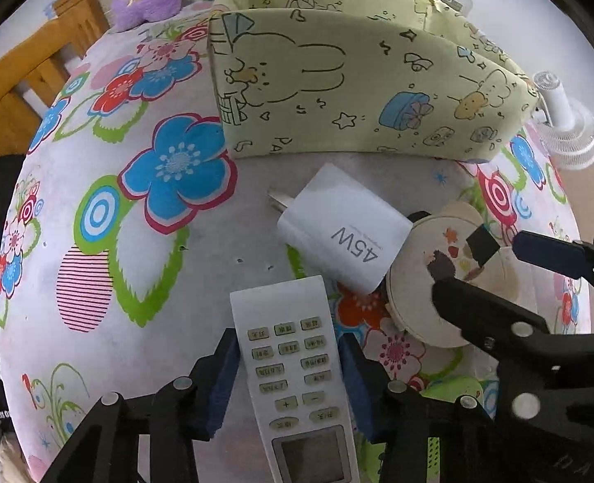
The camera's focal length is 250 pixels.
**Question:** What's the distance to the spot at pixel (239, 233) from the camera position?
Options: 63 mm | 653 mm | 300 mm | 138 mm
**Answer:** 138 mm

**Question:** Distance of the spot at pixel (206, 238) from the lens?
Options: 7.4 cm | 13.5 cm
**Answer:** 13.5 cm

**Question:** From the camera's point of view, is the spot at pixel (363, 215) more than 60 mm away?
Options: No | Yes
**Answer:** Yes

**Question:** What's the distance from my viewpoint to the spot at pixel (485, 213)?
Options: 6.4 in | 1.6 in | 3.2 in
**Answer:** 6.4 in

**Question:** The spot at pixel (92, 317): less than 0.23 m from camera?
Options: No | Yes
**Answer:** Yes

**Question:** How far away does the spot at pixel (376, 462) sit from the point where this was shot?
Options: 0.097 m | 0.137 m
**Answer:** 0.097 m

